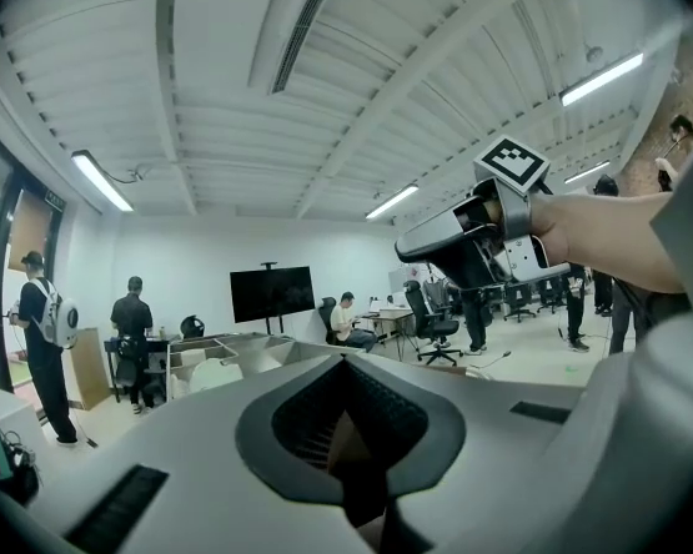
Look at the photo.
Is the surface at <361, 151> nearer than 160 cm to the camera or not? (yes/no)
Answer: No
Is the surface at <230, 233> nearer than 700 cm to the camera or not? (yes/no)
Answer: Yes
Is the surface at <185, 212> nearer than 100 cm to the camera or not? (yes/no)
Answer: No
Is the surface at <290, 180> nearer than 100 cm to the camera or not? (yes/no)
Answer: No
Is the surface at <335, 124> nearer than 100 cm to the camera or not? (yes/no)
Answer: No
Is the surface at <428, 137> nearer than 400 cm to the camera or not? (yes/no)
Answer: Yes
